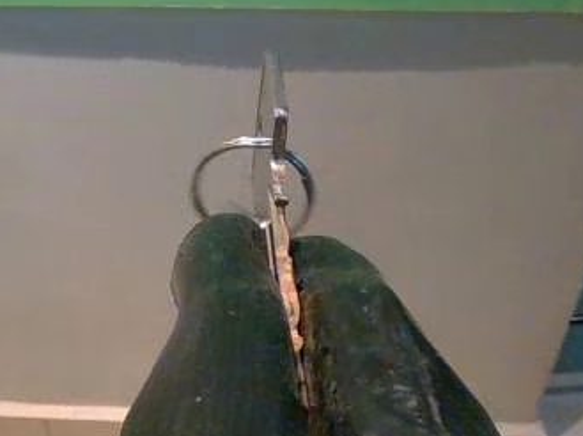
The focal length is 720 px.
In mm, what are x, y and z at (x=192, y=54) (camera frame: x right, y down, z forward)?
(-84, -137, 596)

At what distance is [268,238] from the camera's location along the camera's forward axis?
0.095 m

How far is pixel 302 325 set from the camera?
3.08 inches

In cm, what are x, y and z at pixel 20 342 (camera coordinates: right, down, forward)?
(-32.3, 14.9, 82.9)

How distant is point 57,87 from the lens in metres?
0.618

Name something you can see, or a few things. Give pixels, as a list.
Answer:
- ring (270,160)

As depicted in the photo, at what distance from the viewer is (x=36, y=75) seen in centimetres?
61.1

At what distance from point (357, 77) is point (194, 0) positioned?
5.94 inches

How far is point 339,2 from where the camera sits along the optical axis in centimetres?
55.8

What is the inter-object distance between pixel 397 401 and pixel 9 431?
37.82 inches

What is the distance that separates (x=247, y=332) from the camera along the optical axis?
0.223ft

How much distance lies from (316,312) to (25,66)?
59.7 cm

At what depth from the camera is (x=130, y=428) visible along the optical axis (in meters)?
0.064

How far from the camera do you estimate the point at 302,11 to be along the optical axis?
0.571 meters

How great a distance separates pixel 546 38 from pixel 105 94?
0.370 m
